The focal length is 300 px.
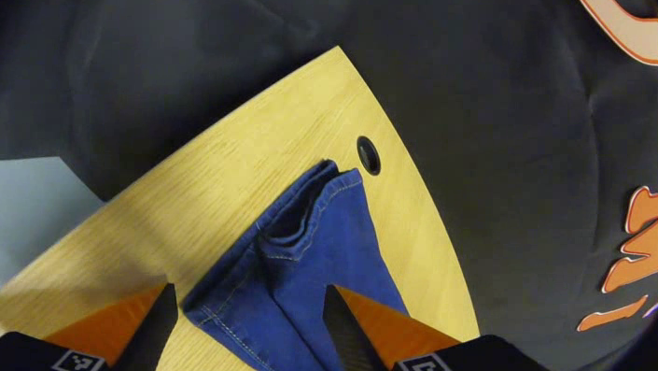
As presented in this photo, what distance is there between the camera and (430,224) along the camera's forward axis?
1.758 ft

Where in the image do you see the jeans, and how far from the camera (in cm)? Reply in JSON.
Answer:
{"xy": [291, 264], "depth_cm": 21.5}

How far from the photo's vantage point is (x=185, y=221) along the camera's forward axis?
17.7 centimetres

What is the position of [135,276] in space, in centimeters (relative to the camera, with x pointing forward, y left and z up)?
(13.9, 10.7, -6.3)

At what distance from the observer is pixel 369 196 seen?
38.3 cm

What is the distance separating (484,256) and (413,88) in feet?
1.51

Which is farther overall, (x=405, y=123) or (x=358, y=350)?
(x=405, y=123)

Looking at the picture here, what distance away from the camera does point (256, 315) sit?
0.18m

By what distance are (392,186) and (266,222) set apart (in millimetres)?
261

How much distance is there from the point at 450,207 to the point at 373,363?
545 mm

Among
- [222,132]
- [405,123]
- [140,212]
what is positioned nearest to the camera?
[140,212]

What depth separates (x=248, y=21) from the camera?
39.7 cm

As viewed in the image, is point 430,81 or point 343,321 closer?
point 343,321

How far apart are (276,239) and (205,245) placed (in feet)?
0.17

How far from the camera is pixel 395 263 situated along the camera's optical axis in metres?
0.40

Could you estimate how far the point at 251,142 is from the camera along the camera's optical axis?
24.8 centimetres

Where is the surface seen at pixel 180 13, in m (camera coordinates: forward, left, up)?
(0.336, 0.205, 0.295)

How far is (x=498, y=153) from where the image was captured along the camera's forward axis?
0.45 m
